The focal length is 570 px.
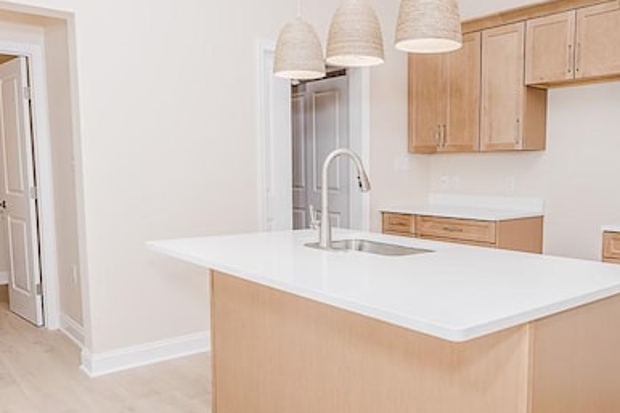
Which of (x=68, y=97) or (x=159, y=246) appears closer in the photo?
(x=159, y=246)

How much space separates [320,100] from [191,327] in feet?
7.87

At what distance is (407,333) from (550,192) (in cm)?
284

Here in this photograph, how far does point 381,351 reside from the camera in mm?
1826

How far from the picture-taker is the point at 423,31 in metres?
1.92

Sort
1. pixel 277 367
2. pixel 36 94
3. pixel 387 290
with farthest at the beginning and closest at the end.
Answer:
pixel 36 94 > pixel 277 367 > pixel 387 290

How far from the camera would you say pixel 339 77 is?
4.97 metres

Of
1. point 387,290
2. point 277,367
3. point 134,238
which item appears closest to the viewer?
point 387,290

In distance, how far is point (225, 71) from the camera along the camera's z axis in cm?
392

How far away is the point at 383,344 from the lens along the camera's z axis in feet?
5.97

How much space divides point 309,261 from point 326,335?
278 millimetres

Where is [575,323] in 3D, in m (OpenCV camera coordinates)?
(0.75, 0.33, 1.52)

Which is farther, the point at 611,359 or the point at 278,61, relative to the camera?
the point at 278,61

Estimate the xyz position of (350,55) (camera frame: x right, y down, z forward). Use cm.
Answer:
(16, -58, 219)

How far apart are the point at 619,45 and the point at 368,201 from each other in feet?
7.25

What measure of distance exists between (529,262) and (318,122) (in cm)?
352

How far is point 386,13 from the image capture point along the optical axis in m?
4.75

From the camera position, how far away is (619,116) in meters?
3.63

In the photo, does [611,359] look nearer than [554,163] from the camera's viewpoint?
Yes

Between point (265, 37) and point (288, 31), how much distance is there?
5.62 feet

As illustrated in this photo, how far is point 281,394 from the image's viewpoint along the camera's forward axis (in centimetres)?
233

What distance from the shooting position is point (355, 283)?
5.57 feet

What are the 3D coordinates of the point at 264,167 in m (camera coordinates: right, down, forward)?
(-0.31, -0.27, 4.12)
